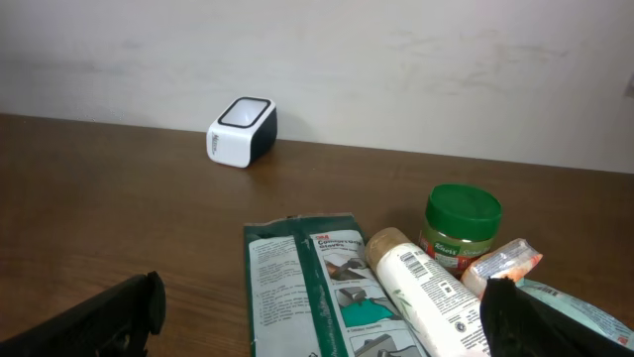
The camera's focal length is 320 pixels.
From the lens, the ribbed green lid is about 28.6 cm away.
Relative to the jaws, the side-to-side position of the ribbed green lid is 13.2 cm right.
